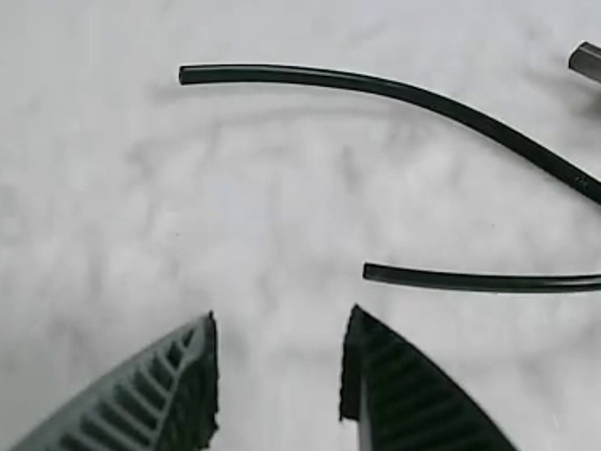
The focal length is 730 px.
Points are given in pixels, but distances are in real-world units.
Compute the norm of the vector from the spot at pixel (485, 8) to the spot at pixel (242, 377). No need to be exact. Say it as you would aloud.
eleven centimetres

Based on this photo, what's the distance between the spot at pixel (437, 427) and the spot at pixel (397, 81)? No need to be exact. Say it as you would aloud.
ten centimetres

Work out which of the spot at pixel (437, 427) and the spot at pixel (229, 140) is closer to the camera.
the spot at pixel (437, 427)

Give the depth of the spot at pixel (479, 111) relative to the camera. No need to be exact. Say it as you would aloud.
eighteen centimetres

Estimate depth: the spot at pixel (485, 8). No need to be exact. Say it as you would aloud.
nineteen centimetres

